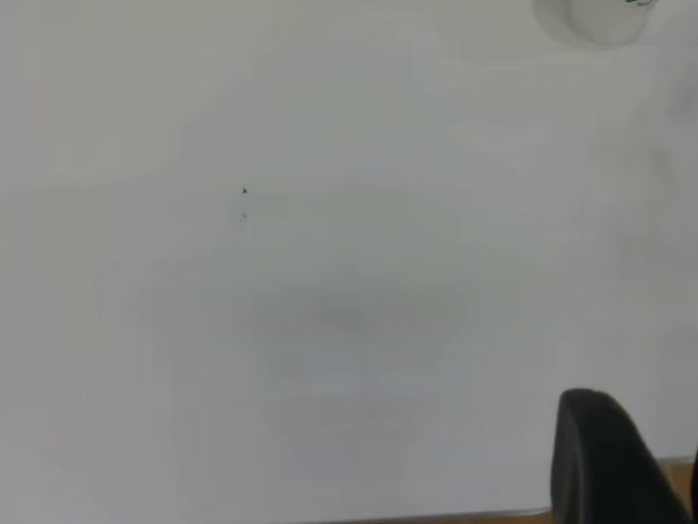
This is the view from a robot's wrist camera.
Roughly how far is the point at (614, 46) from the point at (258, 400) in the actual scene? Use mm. Around 395 millimetres.
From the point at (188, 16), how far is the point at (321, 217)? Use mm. Around 227 millimetres.
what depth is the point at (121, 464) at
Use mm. Around 485 millimetres.
